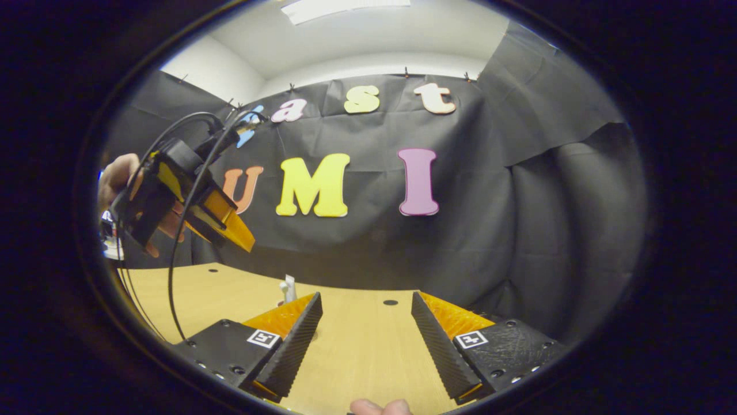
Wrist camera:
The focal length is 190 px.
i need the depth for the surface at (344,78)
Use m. About 0.935m.
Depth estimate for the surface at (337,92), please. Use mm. About 918mm.
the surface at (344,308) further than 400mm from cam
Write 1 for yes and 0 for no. 1
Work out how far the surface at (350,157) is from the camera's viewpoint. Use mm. About 825mm.
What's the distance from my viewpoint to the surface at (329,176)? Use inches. About 32.3in.
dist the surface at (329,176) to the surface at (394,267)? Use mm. About 539mm.
